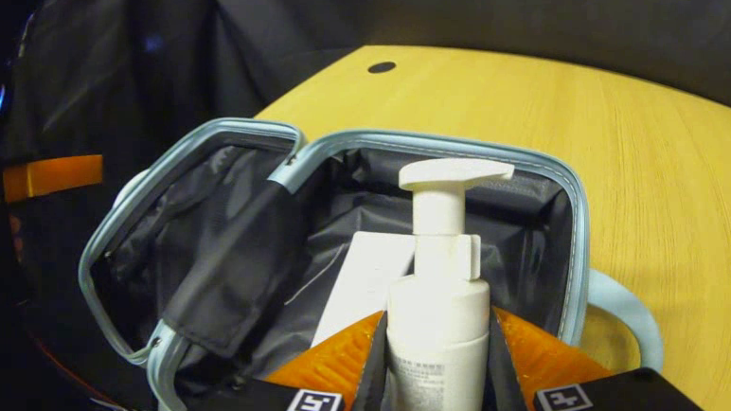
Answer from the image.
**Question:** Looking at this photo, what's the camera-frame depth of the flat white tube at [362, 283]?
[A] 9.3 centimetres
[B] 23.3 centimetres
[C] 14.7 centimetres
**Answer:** [B] 23.3 centimetres

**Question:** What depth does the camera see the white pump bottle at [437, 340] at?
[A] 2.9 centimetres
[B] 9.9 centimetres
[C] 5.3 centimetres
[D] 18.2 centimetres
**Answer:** [B] 9.9 centimetres

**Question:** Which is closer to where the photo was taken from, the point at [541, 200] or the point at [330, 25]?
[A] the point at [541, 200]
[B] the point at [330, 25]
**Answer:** [A] the point at [541, 200]

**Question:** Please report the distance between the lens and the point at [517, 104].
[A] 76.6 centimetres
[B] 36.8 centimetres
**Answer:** [B] 36.8 centimetres

